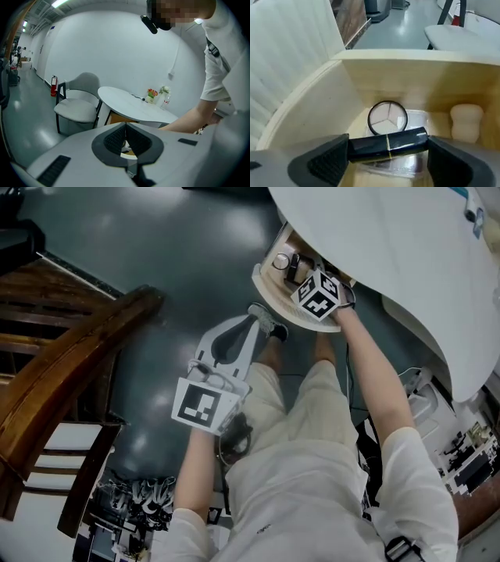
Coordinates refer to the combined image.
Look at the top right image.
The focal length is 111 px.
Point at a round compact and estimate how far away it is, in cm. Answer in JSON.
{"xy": [386, 118], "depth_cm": 12.7}
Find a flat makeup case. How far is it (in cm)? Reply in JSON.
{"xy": [408, 164], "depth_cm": 11.3}
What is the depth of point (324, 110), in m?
0.097
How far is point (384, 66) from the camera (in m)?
0.099
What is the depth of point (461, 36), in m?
0.483
